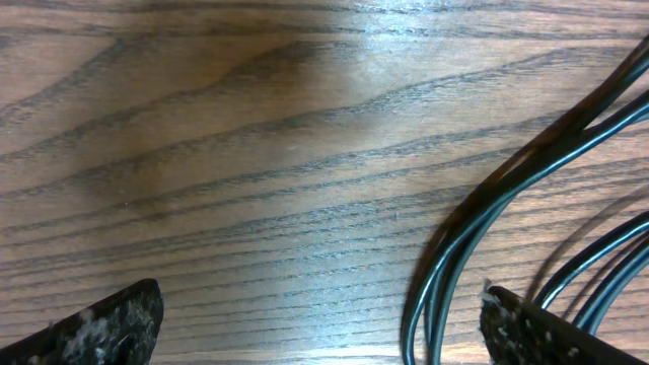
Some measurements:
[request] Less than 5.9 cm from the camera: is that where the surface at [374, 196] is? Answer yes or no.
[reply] No.
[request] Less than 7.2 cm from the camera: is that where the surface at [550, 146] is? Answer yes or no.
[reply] No.
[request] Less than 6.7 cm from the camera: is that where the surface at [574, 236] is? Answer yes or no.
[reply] No.
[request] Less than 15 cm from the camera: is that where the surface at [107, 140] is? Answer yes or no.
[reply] Yes.
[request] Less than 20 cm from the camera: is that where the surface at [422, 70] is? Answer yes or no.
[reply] Yes.
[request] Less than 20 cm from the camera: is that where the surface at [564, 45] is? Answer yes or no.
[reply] Yes.
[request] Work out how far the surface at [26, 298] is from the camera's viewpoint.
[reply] 12.0 cm.
